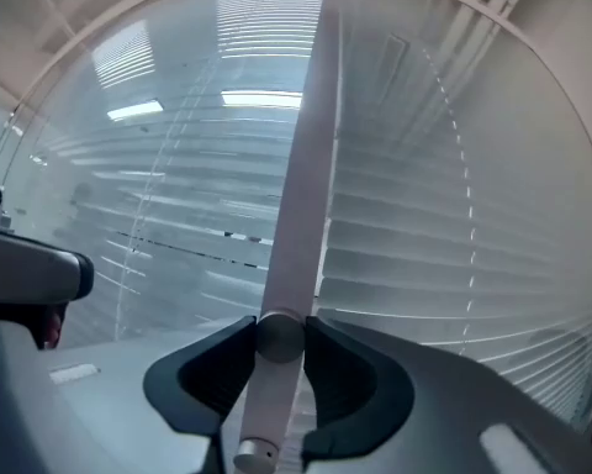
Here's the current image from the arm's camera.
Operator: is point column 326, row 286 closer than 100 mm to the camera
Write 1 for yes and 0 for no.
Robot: 0
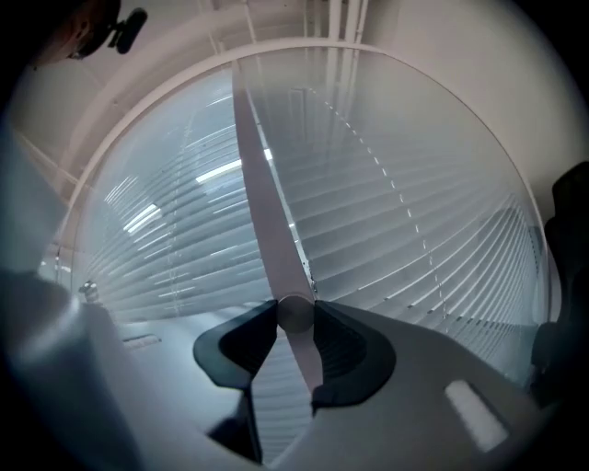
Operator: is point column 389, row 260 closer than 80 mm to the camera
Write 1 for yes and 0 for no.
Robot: 0
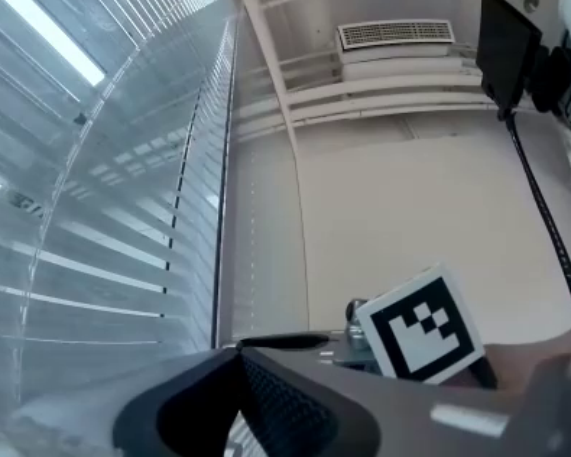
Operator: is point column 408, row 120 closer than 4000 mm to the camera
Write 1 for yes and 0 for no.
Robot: 1
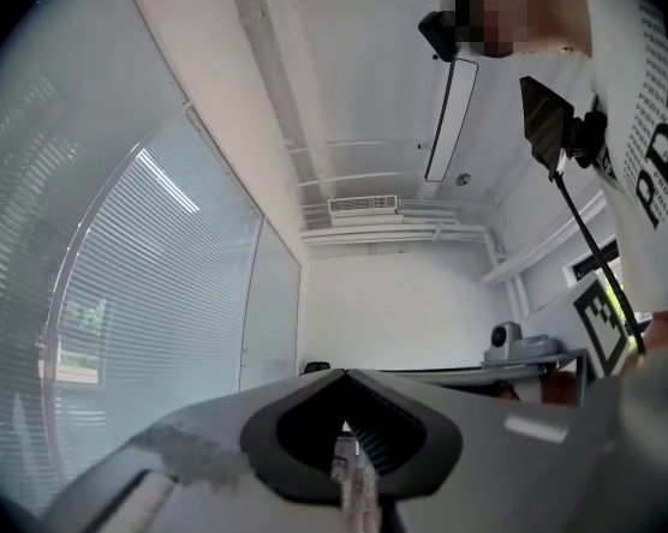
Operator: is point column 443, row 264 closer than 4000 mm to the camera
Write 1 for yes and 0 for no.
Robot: 1
